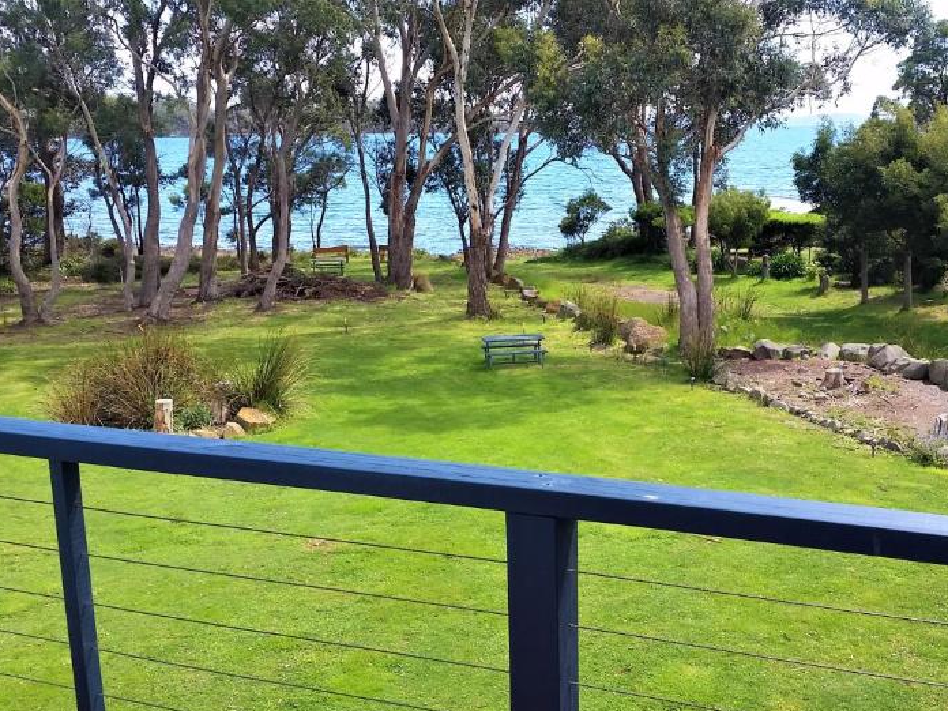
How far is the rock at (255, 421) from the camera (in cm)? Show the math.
Edges: (234, 416), (276, 421)
Actual span ≈ 38.5 cm
Span in pixels = sqrt((276 - 234)^2 + (421 - 416)^2) = 42 px
Focal length ≈ 1040 px
Distance = focal length * actual span / span in pixels = 1040 * 38.5 / 42 = 953.3 cm
